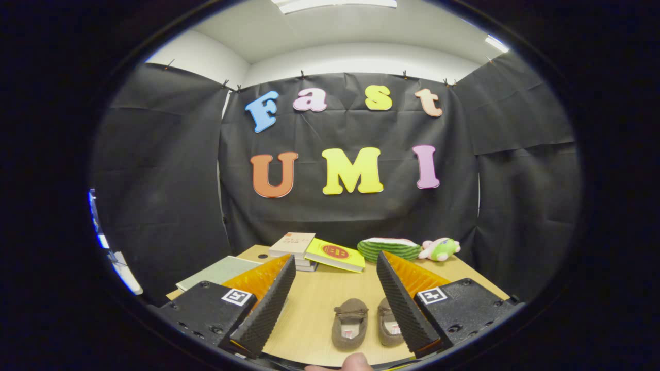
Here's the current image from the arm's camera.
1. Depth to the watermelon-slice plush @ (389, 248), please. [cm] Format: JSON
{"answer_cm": 67.2}
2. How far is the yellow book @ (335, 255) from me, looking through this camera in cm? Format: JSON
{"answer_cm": 68.8}
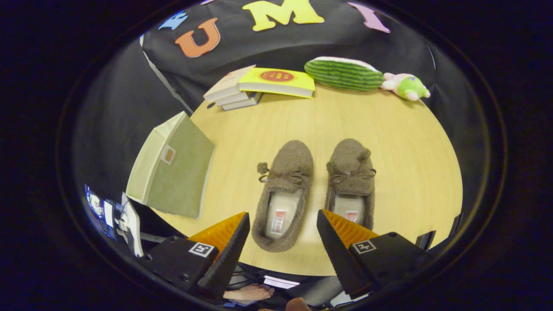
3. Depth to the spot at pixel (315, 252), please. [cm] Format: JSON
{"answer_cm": 20.2}
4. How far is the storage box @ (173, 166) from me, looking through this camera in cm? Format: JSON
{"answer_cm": 25.7}
